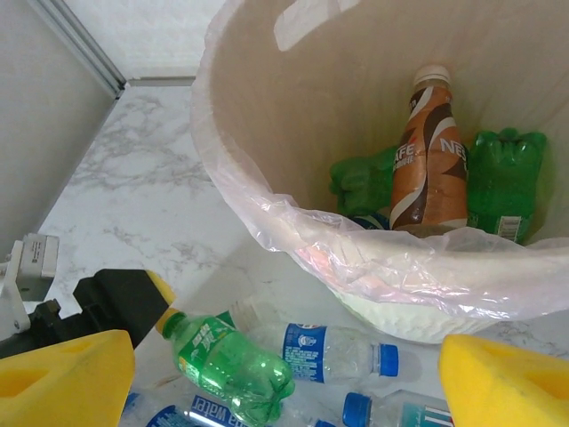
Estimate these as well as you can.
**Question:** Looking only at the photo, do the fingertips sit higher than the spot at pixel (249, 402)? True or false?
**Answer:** True

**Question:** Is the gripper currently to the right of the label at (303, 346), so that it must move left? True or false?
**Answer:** False

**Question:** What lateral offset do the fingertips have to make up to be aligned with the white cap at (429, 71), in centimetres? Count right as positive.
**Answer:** +13.2

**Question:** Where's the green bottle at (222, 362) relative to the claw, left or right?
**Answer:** left

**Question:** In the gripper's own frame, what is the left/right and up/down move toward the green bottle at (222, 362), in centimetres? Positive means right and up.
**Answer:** -5.7, -17.7

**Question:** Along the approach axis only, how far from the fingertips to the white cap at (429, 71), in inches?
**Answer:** 11.1

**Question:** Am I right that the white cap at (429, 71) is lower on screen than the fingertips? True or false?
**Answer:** False

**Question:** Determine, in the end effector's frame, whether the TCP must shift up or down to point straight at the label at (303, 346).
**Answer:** down

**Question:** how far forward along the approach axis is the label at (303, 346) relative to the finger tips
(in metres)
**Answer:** 0.193

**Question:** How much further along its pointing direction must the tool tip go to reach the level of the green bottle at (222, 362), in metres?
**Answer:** 0.159

